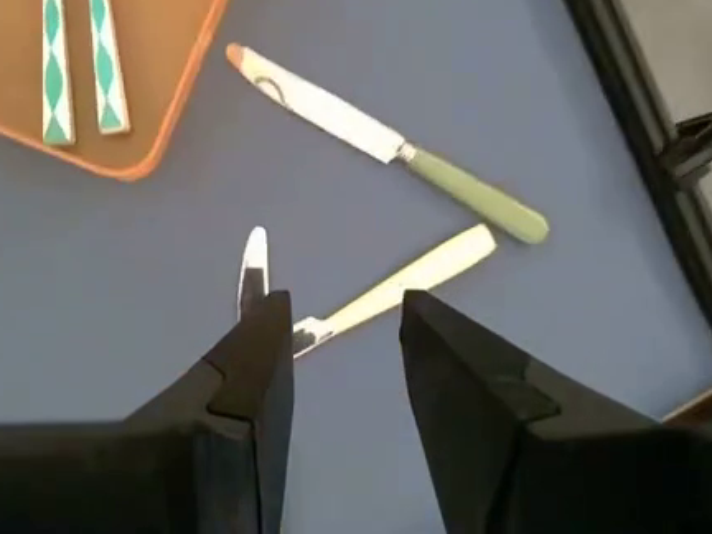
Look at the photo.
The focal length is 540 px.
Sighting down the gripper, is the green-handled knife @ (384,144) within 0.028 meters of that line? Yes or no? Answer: No
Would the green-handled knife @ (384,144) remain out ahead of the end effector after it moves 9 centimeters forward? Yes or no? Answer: Yes
